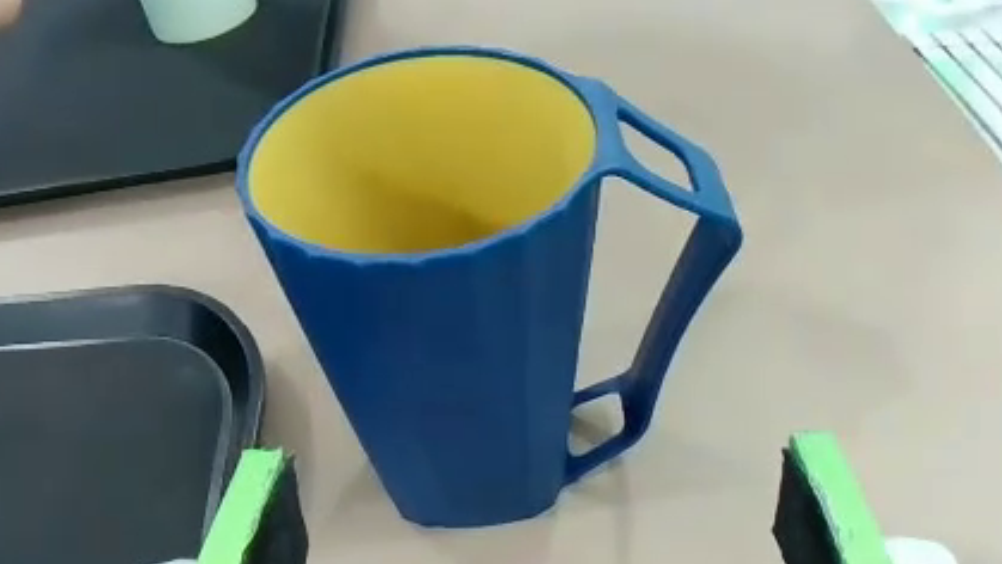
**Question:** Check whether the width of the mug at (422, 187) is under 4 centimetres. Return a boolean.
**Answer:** false

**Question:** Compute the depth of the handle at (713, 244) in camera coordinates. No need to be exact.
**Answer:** 19 centimetres, roughly.

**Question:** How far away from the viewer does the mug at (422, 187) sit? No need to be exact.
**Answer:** It's 23 centimetres away.

